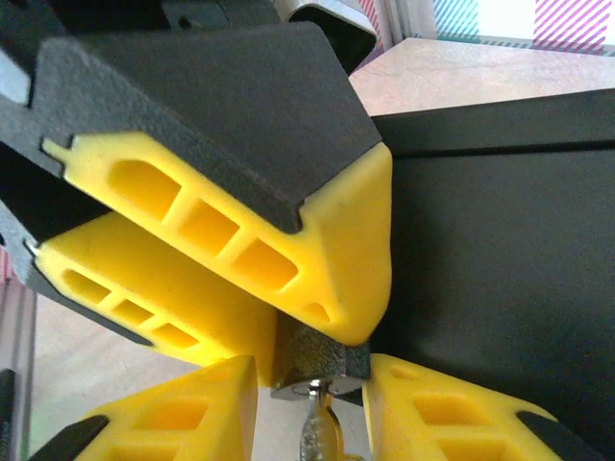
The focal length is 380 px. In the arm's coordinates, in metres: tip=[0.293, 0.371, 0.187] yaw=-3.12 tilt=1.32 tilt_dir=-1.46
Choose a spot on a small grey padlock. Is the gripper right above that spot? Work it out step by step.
Small grey padlock: at (322, 353)
Spot straight below the gripper: (309, 374)
Gap right in the image ≈ 0.006 m
Gap up in the image ≈ -0.002 m
Image right, in the arm's axes = (cos(yaw), sin(yaw)) = (cos(-3.12), sin(-3.12)) = (-1.000, -0.022)
Image up, in the arm's axes = (-sin(yaw), cos(yaw)) = (0.022, -1.000)
Move = gap right · image right + gap up · image up = 0.006 · (-1.000, -0.022) + (-0.002) · (0.022, -1.000) = (-0.006, 0.002) m
Goal = tip + move = (0.293, 0.371) + (-0.006, 0.002) = (0.287, 0.373) m
Length of the move = √((-0.006)² + 0.002²) = 0.006 m
Lined up (within 0.02 m)? 0.006 < 0.02, so yes
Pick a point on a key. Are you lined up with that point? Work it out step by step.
Key: at (320, 432)
Spot straight below the gripper: (309, 374)
Gap right in the image ≈ 0.002 m
Gap up in the image ≈ -0.013 m
Image right, in the arm's axes = (cos(yaw), sin(yaw)) = (cos(-3.12), sin(-3.12)) = (-1.000, -0.022)
Image up, in the arm's axes = (-sin(yaw), cos(yaw)) = (0.022, -1.000)
Move = gap right · image right + gap up · image up = 0.002 · (-1.000, -0.022) + (-0.013) · (0.022, -1.000) = (-0.002, 0.013) m
Goal = tip + move = (0.293, 0.371) + (-0.002, 0.013) = (0.291, 0.384) m
Length of the move = √((-0.002)² + 0.013²) = 0.013 m
Lined up (within 0.02 m)? 0.013 < 0.02, so yes
